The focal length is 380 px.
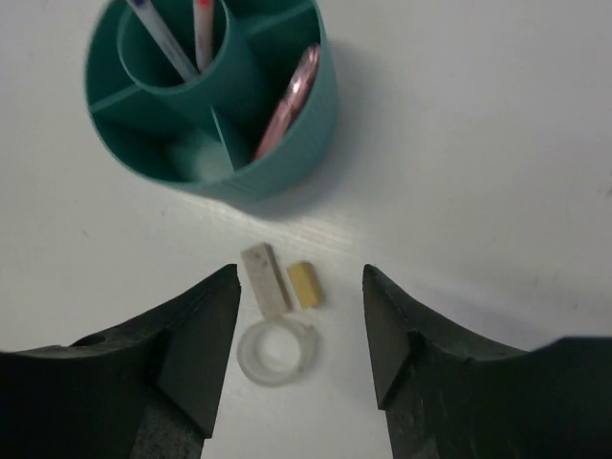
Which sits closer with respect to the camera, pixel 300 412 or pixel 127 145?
pixel 127 145

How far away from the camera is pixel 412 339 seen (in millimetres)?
77

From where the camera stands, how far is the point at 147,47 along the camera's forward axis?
0.207 meters

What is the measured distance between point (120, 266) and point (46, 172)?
4.61 inches

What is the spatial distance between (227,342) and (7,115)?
1.221ft

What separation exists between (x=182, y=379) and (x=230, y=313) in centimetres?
4.8

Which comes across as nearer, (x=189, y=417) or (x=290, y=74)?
(x=189, y=417)

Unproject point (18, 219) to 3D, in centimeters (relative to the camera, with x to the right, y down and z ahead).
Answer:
(-27.0, -0.7, 33.8)

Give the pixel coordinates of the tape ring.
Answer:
(245, 352)

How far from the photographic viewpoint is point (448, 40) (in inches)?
11.00

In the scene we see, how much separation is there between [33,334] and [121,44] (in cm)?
27.2

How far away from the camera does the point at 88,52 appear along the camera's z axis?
0.737 feet

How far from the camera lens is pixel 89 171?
0.328 m

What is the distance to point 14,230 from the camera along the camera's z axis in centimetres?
33.8

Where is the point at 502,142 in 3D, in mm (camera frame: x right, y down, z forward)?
(134, -60, 266)

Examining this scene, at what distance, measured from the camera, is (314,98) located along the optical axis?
199 mm

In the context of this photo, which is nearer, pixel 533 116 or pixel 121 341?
pixel 121 341

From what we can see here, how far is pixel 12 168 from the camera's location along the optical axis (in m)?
0.344
